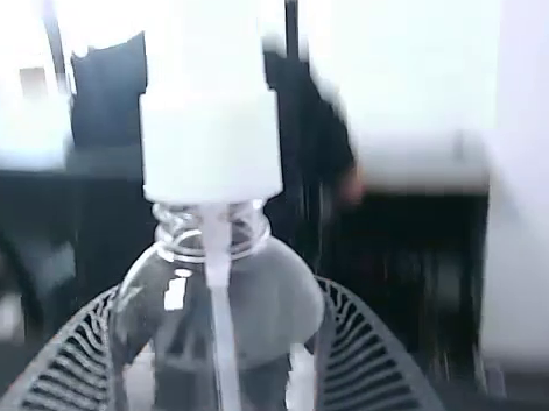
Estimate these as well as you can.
Not the pixel distance, the real one: how far is the spot at (408, 29) from the spot at (296, 311)?
1) 2.9 m
2) 1.4 m
3) 2.0 m
4) 4.1 m
Answer: 3
Along the viewing direction, how far away is the spot at (408, 29)?
1) 7.3 m
2) 3.8 m
3) 1.9 m
4) 14.2 m
Answer: 3
What's the range from the camera to the spot at (296, 311)?
1) 0.2 m
2) 0.1 m
3) 0.4 m
Answer: 2
Depth of the spot at (406, 12) from the viewer?
1) 1.9 m
2) 1.3 m
Answer: 1
